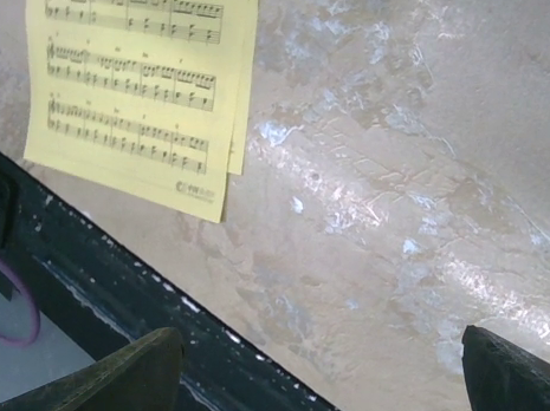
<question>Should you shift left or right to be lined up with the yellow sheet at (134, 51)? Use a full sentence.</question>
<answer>To grasp the yellow sheet at (134, 51), the jaws have to slide left.</answer>
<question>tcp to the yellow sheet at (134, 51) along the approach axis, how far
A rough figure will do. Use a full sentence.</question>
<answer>The yellow sheet at (134, 51) lies ahead of the gripper tips, along the gripper axis, by 28 centimeters.</answer>
